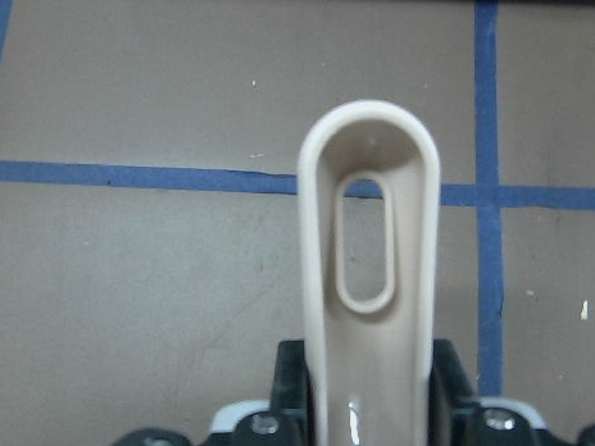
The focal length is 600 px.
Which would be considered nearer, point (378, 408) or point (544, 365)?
point (378, 408)

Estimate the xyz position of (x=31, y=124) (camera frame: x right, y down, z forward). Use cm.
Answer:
(-12.4, -4.6, 28.6)

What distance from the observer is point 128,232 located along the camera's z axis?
0.884 feet

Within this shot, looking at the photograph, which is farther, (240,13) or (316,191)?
(240,13)

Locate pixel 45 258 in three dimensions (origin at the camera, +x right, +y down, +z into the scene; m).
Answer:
(-0.112, 0.016, 0.271)

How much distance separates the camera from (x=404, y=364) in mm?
155

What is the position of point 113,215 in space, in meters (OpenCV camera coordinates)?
(-0.082, -0.003, 0.272)

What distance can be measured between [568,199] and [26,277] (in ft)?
0.786

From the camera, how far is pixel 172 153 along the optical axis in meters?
0.276

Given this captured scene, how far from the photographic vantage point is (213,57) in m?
0.285

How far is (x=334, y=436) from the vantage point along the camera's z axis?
164 mm

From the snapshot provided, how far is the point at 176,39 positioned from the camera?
0.289 m

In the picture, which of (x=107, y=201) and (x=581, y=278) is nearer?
(x=581, y=278)

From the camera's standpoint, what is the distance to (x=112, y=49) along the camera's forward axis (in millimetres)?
291

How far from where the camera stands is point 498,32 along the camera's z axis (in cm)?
27.4

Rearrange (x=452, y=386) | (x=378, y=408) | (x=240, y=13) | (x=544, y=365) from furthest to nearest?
(x=240, y=13), (x=544, y=365), (x=378, y=408), (x=452, y=386)

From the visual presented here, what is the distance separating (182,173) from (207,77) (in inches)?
1.88

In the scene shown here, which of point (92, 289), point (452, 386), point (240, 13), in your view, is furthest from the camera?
point (240, 13)

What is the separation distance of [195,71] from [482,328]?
174 millimetres

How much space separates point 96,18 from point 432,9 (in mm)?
162

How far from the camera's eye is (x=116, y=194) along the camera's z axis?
0.274 metres

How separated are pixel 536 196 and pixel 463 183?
32 mm

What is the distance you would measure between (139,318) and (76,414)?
47mm
